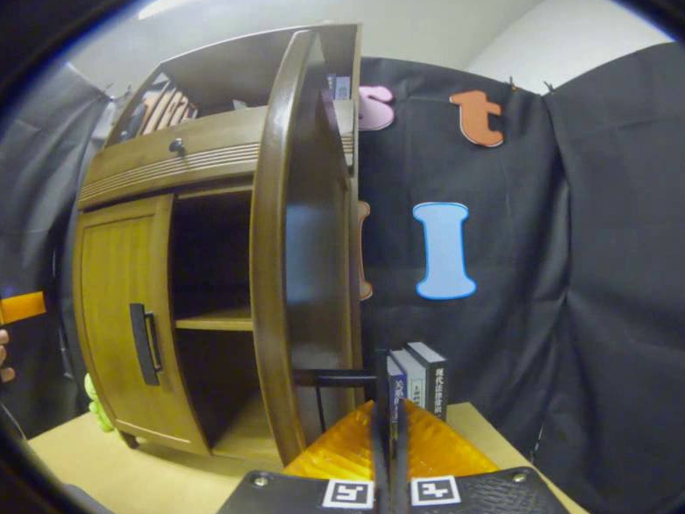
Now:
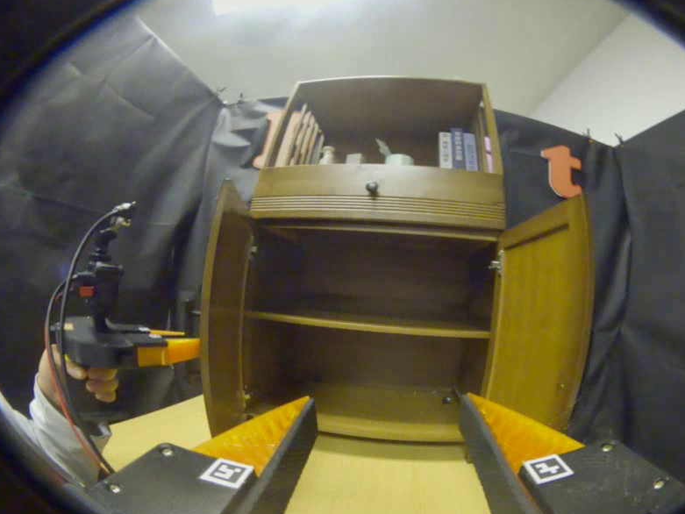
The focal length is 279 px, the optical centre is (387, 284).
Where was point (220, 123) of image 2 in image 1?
[104, 118]
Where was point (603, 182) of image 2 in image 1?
[530, 129]
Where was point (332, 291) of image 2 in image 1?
[194, 283]
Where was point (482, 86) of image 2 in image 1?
[358, 26]
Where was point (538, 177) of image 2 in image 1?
[446, 124]
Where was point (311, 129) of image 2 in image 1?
[175, 104]
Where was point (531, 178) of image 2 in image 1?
[437, 125]
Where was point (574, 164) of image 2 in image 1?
[492, 109]
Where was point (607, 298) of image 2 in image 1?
[545, 262]
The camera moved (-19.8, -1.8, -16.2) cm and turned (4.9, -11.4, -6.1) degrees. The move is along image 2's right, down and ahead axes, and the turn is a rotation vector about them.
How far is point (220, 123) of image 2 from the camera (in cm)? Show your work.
Same point in image 1: (104, 118)
Lens distortion: too large to triangulate
Estimated depth ~ 81.3 cm
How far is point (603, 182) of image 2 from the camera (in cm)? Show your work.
Same point in image 1: (530, 129)
Lens distortion: too large to triangulate
Estimated depth ~ 86.4 cm
